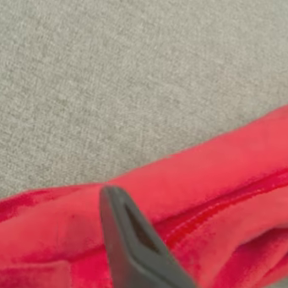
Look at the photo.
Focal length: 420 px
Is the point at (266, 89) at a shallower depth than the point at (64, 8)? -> no
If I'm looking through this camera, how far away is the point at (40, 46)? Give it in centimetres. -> 17.0 cm from the camera.
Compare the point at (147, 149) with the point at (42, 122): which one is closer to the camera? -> The point at (42, 122) is closest.
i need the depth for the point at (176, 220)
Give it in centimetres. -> Approximately 15.2 cm.
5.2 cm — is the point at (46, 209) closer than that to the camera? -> no
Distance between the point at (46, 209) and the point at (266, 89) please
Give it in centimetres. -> About 16.4 cm.
